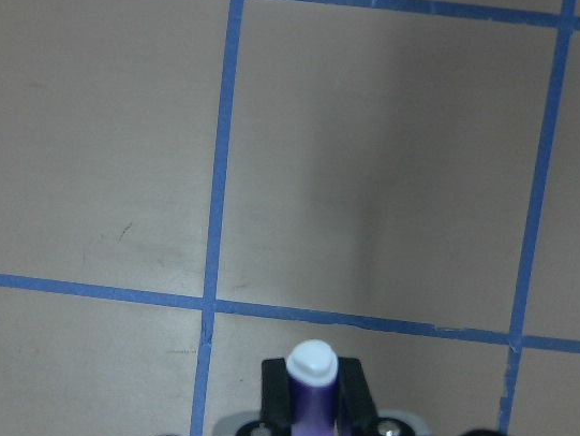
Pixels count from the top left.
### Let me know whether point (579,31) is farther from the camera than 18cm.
yes

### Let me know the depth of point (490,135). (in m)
Depth: 0.375m.

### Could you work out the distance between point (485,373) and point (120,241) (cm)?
I'd say 30.4cm.

